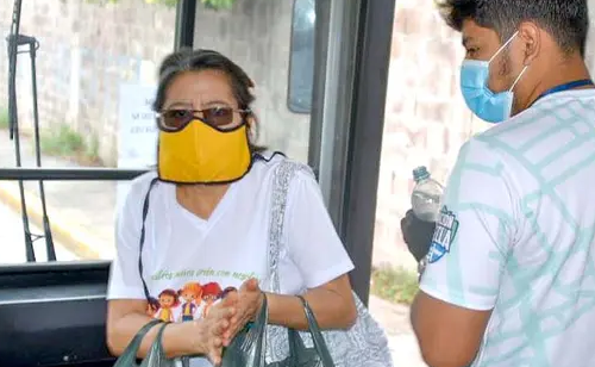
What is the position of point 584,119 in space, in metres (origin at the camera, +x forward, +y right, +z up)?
(1.67, 0.49, 0.11)

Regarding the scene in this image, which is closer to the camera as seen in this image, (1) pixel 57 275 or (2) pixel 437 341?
(2) pixel 437 341

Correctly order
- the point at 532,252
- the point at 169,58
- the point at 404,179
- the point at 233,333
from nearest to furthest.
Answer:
1. the point at 532,252
2. the point at 233,333
3. the point at 169,58
4. the point at 404,179

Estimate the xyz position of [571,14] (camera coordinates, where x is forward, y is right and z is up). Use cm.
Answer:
(178, 50, 31)

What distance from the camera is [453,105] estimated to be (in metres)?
6.81

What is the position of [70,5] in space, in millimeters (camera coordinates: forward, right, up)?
(3354, -760, 597)

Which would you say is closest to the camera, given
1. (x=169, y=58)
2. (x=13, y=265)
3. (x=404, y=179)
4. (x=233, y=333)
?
(x=233, y=333)

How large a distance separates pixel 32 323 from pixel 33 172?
1.47 feet

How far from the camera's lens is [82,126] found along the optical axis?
3673 millimetres

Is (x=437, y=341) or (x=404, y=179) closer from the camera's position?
(x=437, y=341)

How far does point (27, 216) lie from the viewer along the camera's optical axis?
329 centimetres

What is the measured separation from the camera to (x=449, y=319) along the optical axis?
1.62 m

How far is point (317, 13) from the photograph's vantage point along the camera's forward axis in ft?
11.8

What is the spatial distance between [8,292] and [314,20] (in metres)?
1.44

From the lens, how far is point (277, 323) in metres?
2.10

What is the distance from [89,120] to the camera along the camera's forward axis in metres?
3.68

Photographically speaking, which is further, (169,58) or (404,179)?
(404,179)

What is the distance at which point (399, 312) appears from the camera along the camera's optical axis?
700 centimetres

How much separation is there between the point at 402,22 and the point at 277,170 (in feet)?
17.2

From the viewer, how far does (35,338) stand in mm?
2852

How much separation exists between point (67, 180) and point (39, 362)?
1.91 feet

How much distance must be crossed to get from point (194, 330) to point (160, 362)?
102 mm

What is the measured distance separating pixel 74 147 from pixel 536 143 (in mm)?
2325
